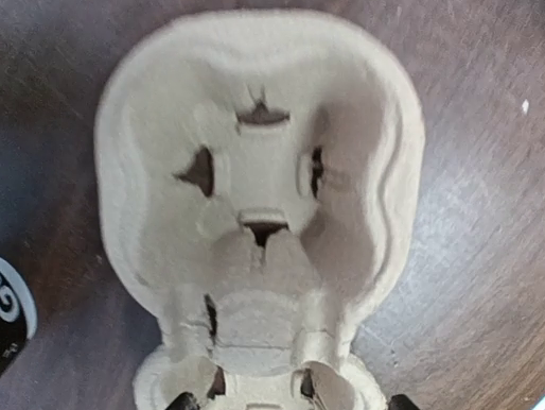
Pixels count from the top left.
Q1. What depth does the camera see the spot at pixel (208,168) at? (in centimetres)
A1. I'd say 15.3 centimetres.

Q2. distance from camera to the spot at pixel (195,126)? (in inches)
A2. I'd estimate 5.8 inches.

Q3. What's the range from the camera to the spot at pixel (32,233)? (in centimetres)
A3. It's roughly 16.5 centimetres from the lens.

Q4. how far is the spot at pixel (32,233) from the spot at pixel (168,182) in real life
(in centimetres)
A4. Around 10.2 centimetres, point to point.

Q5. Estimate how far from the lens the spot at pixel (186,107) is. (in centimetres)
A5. It's 13.5 centimetres away.

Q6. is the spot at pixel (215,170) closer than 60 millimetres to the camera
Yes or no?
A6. no

